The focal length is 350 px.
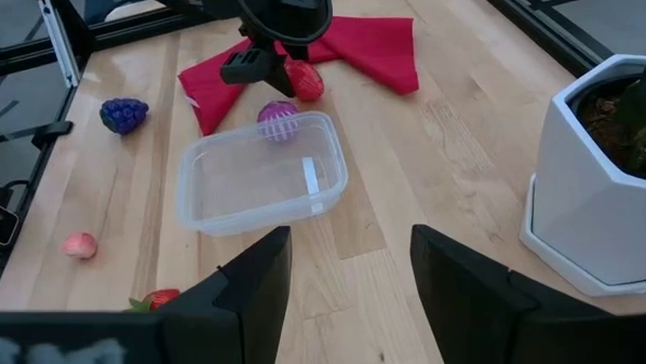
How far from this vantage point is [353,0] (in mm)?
650

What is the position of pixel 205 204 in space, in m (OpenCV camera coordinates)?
(-0.136, 0.026, 0.400)

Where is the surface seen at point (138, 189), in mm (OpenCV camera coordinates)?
(-232, 9, 430)

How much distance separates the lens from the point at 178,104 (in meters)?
0.53

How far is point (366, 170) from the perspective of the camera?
1.313ft

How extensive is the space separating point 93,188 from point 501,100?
537 millimetres

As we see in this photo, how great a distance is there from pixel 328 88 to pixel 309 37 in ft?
0.43

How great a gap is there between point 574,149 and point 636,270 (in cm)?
10.5

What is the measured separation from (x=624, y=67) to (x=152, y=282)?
1.461ft

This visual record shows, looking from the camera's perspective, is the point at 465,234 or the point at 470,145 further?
the point at 470,145

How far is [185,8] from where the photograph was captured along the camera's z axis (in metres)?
0.66

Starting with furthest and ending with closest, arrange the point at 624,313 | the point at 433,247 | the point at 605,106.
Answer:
1. the point at 624,313
2. the point at 605,106
3. the point at 433,247

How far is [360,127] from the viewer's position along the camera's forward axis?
0.44 meters

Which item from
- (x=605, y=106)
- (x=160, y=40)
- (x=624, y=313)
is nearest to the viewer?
(x=605, y=106)

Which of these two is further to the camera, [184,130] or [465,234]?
[184,130]

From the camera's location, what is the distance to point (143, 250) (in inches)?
14.72

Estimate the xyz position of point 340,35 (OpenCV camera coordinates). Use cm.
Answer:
(2.8, -23.6, 55.2)

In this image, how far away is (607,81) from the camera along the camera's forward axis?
0.25m

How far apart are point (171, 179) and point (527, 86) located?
1.546ft

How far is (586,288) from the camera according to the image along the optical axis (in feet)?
0.93

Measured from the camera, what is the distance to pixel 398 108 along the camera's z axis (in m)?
0.46

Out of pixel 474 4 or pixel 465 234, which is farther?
pixel 474 4

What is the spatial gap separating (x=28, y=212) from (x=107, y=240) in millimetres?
142
